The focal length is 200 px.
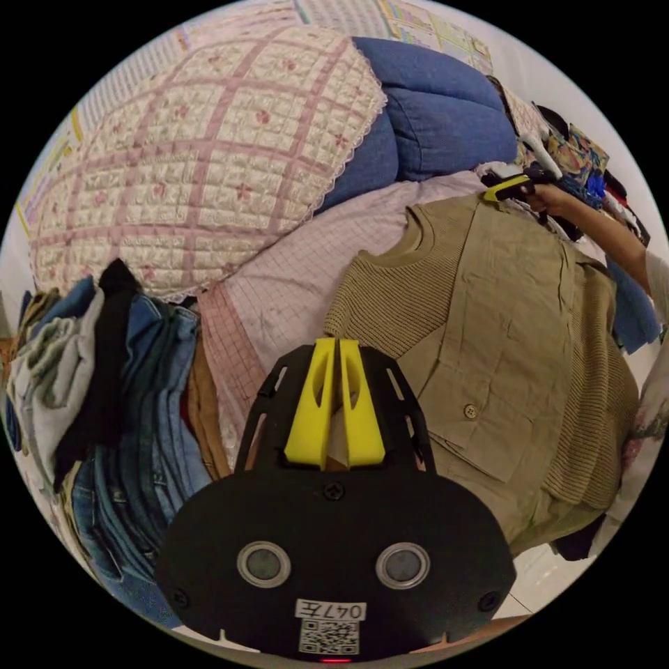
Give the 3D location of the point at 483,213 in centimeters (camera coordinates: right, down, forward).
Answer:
(47.9, -41.9, 45.2)

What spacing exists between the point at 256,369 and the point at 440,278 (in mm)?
421

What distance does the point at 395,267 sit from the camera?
39.5 cm

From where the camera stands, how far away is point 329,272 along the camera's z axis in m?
0.432

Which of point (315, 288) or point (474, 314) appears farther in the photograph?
point (315, 288)

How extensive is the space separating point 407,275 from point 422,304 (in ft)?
0.251

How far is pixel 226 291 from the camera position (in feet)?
1.538

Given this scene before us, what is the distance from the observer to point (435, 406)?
26.6 cm

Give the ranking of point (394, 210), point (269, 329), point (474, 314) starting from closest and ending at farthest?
point (474, 314), point (269, 329), point (394, 210)

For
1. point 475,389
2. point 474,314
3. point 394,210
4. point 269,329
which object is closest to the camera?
point 475,389

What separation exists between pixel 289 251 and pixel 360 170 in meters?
0.350

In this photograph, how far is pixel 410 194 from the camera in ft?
1.799

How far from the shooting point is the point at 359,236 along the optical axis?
18.31 inches

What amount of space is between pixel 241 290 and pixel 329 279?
234 millimetres

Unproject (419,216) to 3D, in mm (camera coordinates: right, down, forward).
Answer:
(234, -358, 467)

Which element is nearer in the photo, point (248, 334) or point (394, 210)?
point (248, 334)

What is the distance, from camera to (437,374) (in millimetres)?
285

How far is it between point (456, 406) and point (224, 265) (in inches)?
24.02

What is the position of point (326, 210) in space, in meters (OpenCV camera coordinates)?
(-0.035, -0.399, 0.519)

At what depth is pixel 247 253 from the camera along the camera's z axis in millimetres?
475

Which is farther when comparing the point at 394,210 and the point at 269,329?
the point at 394,210

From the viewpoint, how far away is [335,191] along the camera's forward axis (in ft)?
1.586

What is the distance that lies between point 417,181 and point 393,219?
1.212 feet
